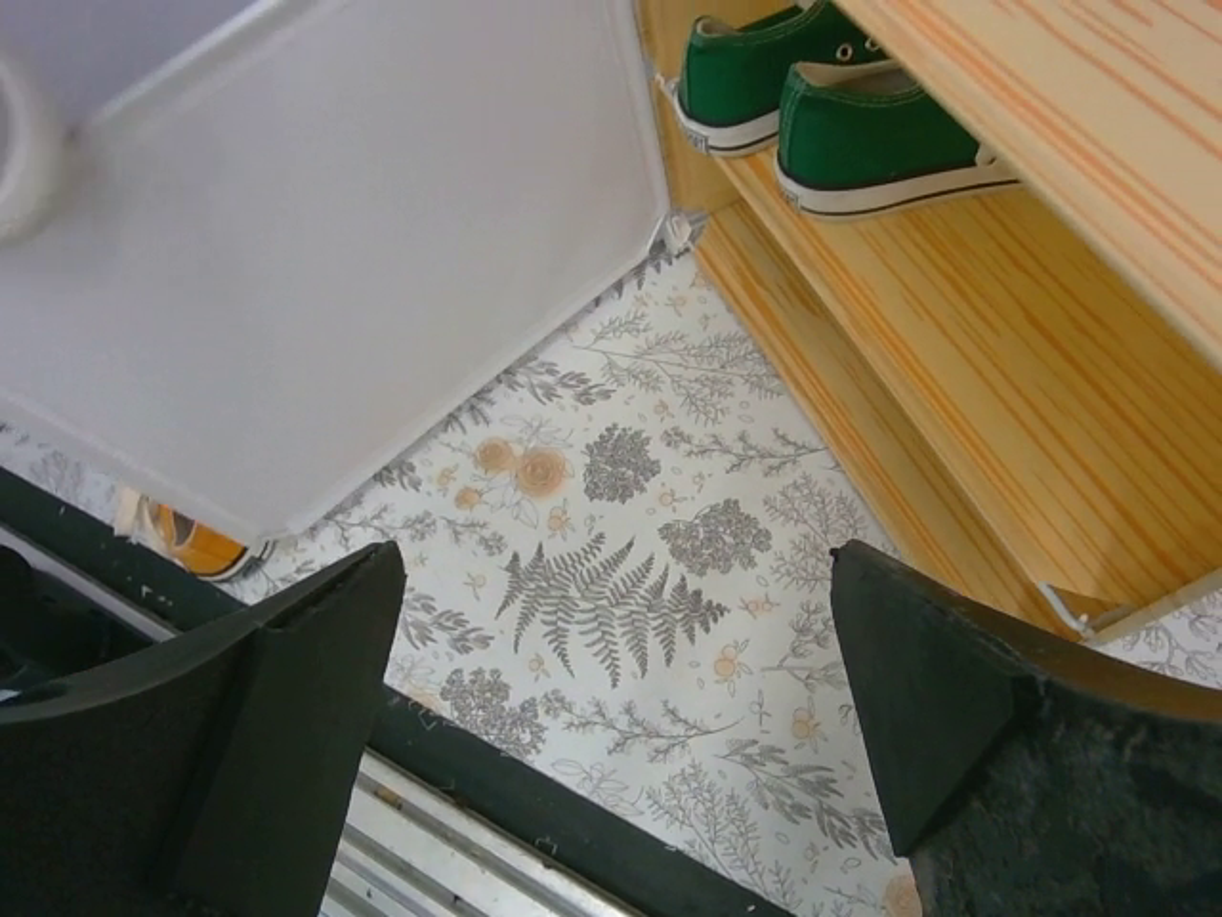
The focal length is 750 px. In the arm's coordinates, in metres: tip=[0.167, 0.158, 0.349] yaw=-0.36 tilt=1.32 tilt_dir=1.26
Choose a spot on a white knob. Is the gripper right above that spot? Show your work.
White knob: at (31, 132)
Spot straight below the gripper: (731, 732)
Gap right in the picture ~ -0.221 m
Gap up in the picture ~ 0.179 m
Picture right, in the arm's axes = (cos(yaw), sin(yaw)) = (cos(-0.36), sin(-0.36)) = (0.936, -0.352)
Picture up, in the arm's axes = (-sin(yaw), cos(yaw)) = (0.352, 0.936)
Move = gap right * picture right + gap up * picture up = -0.221 * (0.936, -0.352) + 0.179 * (0.352, 0.936) = (-0.144, 0.245) m
New position = tip + move = (0.167, 0.158) + (-0.144, 0.245) = (0.023, 0.403) m
Length of the move = sqrt((-0.144)**2 + 0.245**2) = 0.284 m
Lined up (within 0.02 m)? 0.284 >= 0.02, so no
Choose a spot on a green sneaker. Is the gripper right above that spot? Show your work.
Green sneaker: at (728, 90)
Spot straight below the gripper: (731, 732)
Gap right in the picture ~ 0.031 m
Gap up in the picture ~ 0.313 m
Picture right, in the arm's axes = (cos(yaw), sin(yaw)) = (cos(-0.36), sin(-0.36)) = (0.936, -0.352)
Picture up, in the arm's axes = (-sin(yaw), cos(yaw)) = (0.352, 0.936)
Move = gap right * picture right + gap up * picture up = 0.031 * (0.936, -0.352) + 0.313 * (0.352, 0.936) = (0.139, 0.282) m
New position = tip + move = (0.167, 0.158) + (0.139, 0.282) = (0.306, 0.440) m
Length of the move = sqrt(0.139**2 + 0.282**2) = 0.314 m
Lined up (within 0.02 m)? 0.314 >= 0.02, so no
